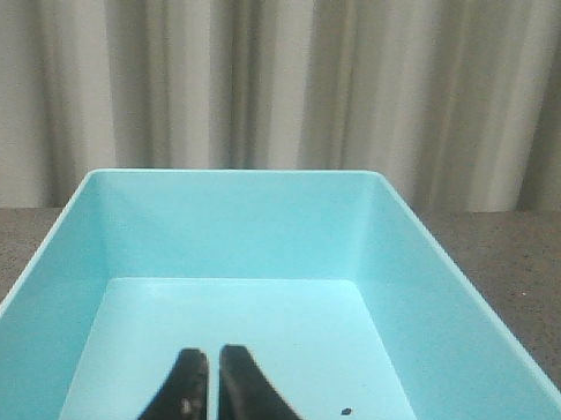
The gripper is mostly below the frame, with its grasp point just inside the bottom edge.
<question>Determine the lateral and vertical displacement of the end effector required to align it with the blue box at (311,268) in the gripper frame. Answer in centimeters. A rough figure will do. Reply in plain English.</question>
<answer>The sideways and vertical offset from the gripper's axis to the blue box at (311,268) is 9 centimeters to the right and 11 centimeters down.</answer>
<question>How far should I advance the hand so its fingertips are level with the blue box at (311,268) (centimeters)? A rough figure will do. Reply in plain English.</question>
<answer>Only counting the approach direction, the blue box is forward of the fingertip plane by 36 centimeters.</answer>
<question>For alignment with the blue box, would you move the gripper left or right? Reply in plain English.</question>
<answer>Compared with the jaws, the blue box is off to the right.</answer>
